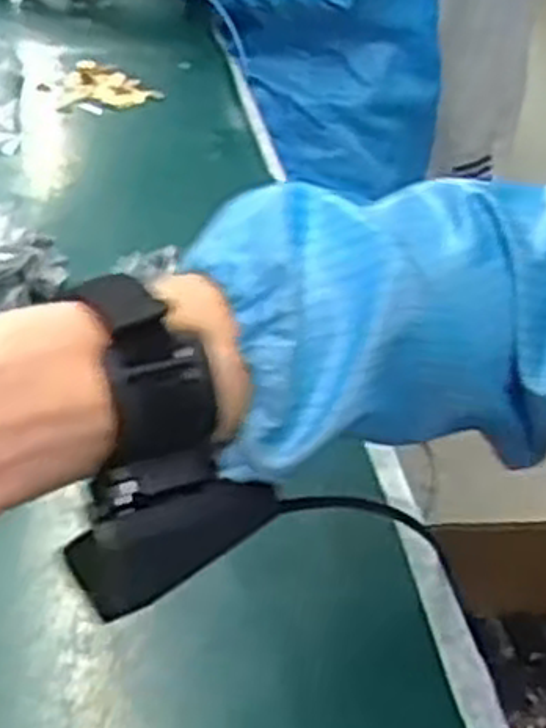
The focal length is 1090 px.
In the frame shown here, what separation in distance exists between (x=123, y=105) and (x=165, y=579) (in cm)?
60.4

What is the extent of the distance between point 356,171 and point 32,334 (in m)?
0.830

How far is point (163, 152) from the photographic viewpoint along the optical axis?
844 mm

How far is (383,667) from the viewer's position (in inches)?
19.09

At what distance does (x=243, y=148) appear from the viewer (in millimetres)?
836

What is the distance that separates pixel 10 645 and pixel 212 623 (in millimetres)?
88

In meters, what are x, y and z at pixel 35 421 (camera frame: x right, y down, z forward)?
(-0.068, 0.017, 0.321)

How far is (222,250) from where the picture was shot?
1.178 ft

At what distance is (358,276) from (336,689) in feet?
0.686

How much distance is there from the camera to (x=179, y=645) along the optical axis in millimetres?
483

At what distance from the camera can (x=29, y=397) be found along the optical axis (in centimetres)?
32.0

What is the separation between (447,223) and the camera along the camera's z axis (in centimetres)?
37.7

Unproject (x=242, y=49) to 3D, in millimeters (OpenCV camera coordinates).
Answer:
(-27, -300, 1050)

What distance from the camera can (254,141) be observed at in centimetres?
83.5

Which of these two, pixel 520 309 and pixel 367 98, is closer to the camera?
pixel 520 309

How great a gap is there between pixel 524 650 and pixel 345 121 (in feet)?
1.941

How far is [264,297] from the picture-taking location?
347 millimetres

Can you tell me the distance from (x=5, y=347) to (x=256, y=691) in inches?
8.62

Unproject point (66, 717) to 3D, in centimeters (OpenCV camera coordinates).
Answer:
(-8.2, 14.3, 44.6)
